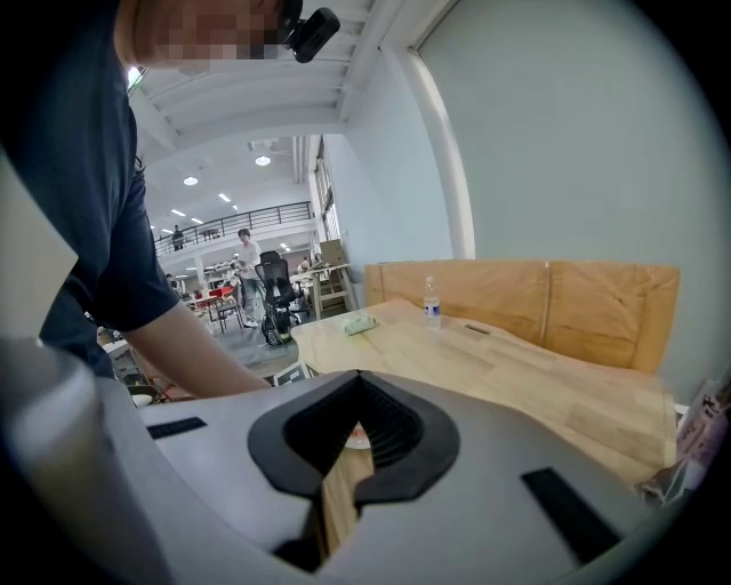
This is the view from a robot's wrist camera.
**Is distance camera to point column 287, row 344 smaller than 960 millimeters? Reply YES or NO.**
NO

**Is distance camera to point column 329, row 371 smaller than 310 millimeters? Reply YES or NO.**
NO

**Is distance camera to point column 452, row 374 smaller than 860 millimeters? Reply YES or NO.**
YES

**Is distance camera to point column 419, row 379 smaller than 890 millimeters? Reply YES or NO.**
YES

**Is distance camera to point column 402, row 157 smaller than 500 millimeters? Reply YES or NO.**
NO

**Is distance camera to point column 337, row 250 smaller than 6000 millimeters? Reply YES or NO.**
YES

